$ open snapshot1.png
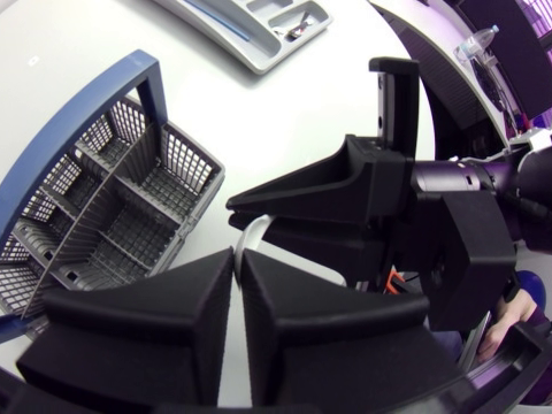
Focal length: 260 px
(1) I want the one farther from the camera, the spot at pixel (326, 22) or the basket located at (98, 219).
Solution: The spot at pixel (326, 22).
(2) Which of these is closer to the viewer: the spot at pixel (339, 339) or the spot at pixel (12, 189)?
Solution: The spot at pixel (339, 339).
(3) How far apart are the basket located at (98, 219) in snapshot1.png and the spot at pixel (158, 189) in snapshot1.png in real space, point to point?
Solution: 10.0 cm.
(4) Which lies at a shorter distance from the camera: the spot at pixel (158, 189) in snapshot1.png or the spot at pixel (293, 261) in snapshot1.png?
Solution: The spot at pixel (158, 189) in snapshot1.png.
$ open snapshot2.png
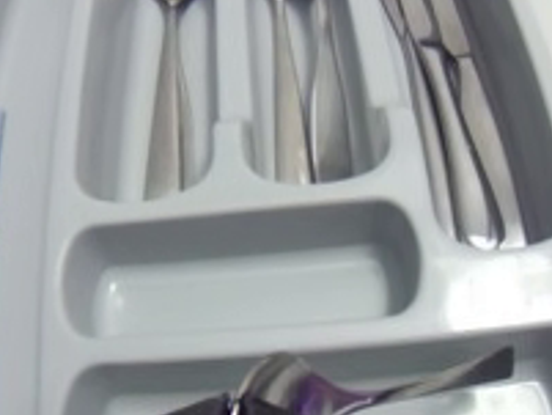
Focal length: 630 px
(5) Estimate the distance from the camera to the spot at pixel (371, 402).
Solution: 21.3 cm.
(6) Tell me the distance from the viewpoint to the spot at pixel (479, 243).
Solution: 24.5 cm.
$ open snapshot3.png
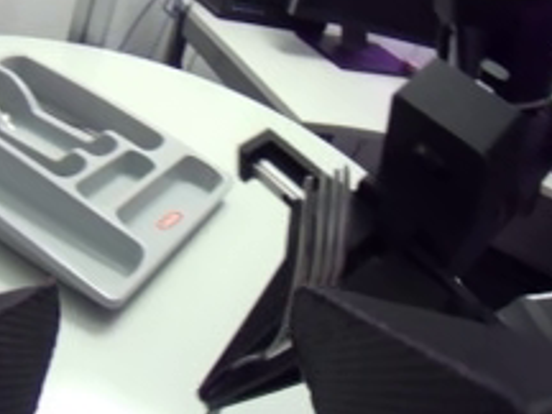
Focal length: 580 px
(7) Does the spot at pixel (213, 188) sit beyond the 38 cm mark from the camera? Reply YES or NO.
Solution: YES.
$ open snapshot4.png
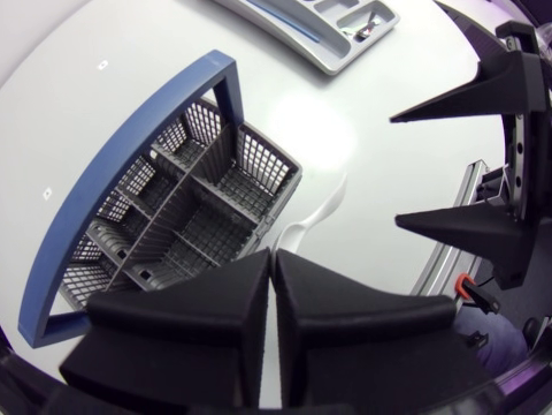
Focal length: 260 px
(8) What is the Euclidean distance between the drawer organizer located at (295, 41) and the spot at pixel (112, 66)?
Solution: 30.5 cm.
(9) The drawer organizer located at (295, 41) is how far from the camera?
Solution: 33.2 cm.
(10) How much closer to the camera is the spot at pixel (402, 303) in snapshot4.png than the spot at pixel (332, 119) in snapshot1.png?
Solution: 37.7 cm.
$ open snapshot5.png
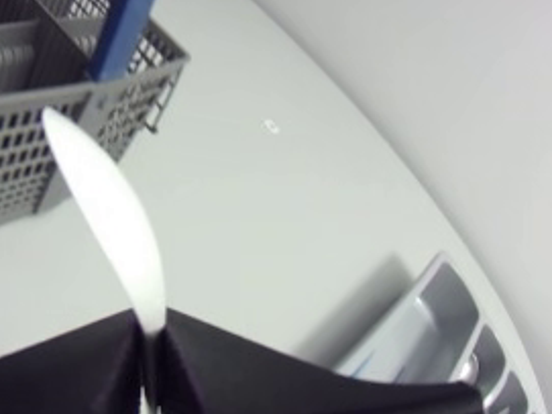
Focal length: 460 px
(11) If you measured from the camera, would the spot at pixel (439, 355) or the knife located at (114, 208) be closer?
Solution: The knife located at (114, 208).
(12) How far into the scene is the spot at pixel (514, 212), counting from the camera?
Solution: 66.6 cm.
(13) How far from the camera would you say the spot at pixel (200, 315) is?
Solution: 31.0 cm.
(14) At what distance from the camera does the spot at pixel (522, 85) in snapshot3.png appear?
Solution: 23.0 cm.
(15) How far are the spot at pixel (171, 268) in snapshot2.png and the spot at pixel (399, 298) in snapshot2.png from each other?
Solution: 8.9 cm.
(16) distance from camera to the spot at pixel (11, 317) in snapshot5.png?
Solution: 22.2 cm.
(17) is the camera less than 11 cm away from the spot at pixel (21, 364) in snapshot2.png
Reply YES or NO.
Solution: NO.
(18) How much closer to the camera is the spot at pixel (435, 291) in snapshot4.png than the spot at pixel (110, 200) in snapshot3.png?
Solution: 31.7 cm.
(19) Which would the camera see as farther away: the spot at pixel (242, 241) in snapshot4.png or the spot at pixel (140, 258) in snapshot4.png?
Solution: The spot at pixel (242, 241) in snapshot4.png.
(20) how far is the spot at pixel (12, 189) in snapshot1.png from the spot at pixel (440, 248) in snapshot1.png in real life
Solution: 19.2 cm.
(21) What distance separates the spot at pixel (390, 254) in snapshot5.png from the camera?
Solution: 52.4 cm.
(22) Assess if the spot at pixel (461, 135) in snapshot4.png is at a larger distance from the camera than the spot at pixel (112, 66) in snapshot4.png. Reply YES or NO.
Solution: YES.
